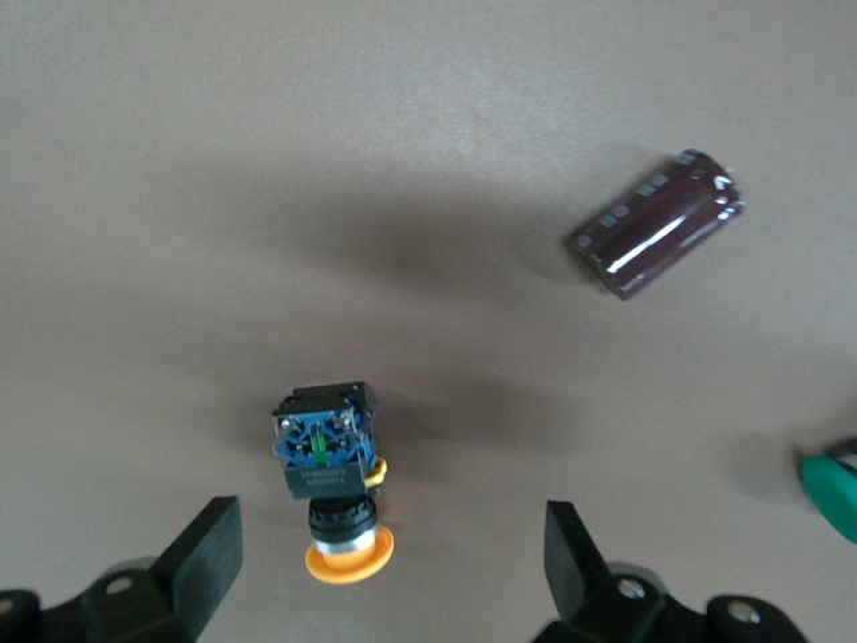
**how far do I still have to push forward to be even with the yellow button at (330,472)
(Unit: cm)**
4.3 cm

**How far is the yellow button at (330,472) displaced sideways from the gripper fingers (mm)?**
Left by 30 mm

